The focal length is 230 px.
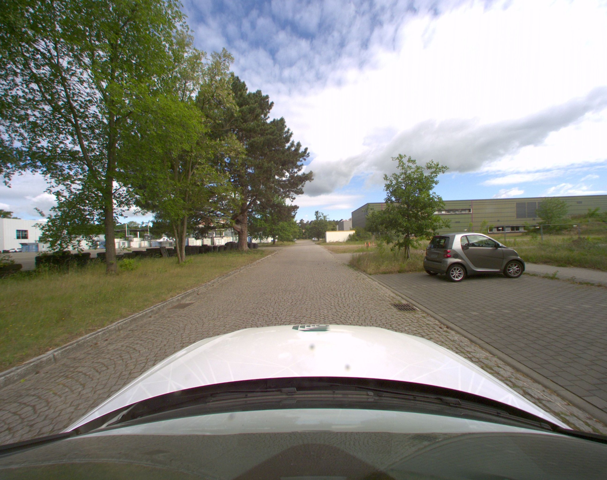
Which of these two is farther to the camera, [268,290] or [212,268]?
[212,268]

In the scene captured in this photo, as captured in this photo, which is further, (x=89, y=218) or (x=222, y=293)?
(x=89, y=218)

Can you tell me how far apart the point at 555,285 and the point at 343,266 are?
7716 millimetres

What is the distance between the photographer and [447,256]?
24.3 ft

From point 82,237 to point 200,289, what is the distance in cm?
601

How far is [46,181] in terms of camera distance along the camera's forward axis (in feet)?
28.3

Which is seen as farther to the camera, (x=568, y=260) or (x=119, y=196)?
(x=119, y=196)

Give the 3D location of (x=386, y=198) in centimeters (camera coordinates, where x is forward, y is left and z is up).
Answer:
(1195, -413, 207)

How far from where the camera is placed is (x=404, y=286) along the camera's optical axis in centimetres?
717

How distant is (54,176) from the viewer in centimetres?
794

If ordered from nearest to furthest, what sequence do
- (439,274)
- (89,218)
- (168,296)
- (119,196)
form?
(168,296) < (439,274) < (89,218) < (119,196)

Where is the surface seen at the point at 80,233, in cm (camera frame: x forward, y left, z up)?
(919, 920, 22)

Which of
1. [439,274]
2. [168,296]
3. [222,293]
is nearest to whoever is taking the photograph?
[168,296]

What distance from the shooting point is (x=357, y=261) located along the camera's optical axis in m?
12.2

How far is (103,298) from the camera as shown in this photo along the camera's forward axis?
520cm

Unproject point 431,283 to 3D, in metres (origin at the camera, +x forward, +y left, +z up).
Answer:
(7.31, -3.98, -1.42)

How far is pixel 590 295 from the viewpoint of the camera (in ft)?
16.7

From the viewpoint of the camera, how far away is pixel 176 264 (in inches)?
487

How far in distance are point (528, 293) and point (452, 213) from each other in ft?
221

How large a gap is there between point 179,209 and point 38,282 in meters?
5.45

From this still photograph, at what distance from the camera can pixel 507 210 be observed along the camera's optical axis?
62.6 meters

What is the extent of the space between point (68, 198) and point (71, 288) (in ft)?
18.0

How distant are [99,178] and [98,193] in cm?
54
